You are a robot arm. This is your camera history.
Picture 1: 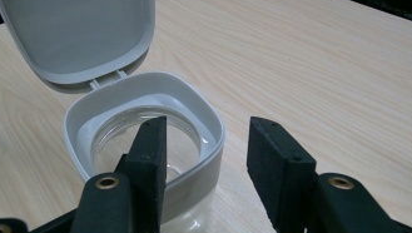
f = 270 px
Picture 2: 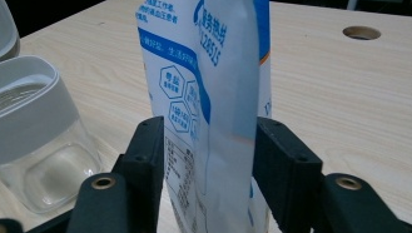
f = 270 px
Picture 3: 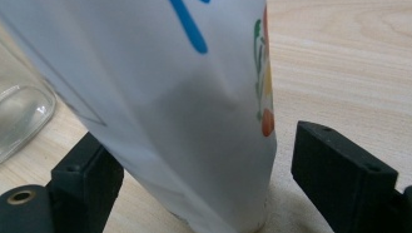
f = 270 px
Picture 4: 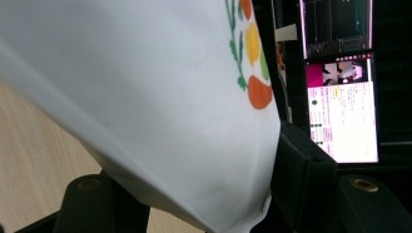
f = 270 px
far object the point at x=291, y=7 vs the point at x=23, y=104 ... the point at x=291, y=7
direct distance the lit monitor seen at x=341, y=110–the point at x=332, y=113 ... 117 mm
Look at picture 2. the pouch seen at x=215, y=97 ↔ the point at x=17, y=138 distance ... 160 mm
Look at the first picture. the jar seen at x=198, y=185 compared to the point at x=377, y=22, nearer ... the jar seen at x=198, y=185
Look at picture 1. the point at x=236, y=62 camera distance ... 352 mm
